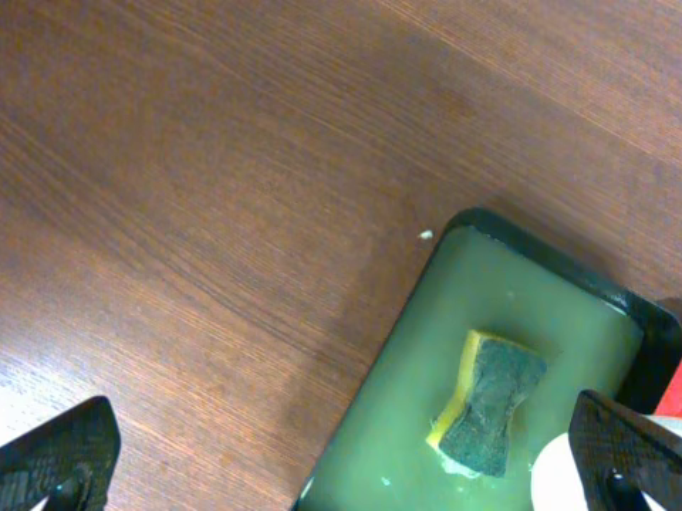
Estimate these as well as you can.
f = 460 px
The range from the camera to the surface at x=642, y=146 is 14.3 in.
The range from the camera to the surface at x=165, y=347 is 13.7 in.
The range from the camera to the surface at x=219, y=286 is 13.9 in.
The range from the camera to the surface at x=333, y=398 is 13.7 in.
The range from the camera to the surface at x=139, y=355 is 13.7 in.
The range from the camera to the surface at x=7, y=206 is 13.9 in.
